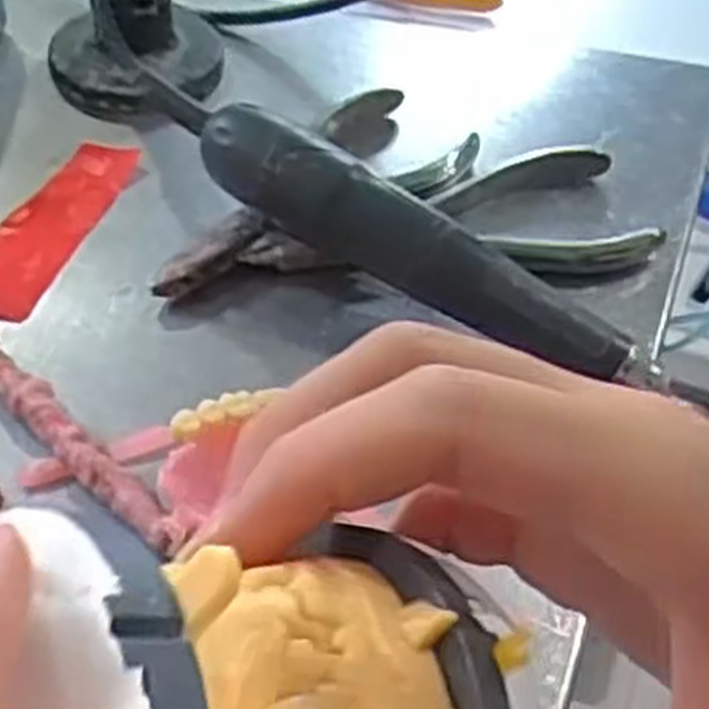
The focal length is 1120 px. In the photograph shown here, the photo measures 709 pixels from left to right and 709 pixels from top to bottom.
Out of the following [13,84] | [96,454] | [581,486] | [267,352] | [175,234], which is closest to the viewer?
[581,486]

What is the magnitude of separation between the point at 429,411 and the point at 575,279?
0.655ft

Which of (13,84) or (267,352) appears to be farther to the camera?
(13,84)

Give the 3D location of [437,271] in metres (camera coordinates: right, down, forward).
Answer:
(0.023, -0.023, 0.312)

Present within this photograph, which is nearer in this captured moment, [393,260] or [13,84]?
[393,260]

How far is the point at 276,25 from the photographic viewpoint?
431 mm

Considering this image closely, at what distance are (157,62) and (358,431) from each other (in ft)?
0.900

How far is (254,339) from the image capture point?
1.045 feet

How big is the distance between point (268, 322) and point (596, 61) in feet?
0.656

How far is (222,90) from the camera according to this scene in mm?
408

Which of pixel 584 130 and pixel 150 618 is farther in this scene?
pixel 584 130

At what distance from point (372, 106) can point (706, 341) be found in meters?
0.234

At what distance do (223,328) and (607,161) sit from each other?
0.151m

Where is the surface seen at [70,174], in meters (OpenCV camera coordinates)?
(-0.091, -0.058, 0.365)

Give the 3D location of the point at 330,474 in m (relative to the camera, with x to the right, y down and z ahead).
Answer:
(-0.003, 0.017, 0.159)

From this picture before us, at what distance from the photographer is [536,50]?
1.966 ft

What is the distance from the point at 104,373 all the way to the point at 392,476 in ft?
0.540

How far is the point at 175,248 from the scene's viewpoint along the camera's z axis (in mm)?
345

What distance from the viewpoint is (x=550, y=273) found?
1.132 feet

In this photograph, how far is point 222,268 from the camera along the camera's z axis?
333 millimetres

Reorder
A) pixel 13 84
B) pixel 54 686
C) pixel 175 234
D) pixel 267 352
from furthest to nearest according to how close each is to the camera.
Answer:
pixel 13 84, pixel 175 234, pixel 267 352, pixel 54 686

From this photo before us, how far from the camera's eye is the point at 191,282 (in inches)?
12.88

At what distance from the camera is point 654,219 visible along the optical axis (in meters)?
0.379
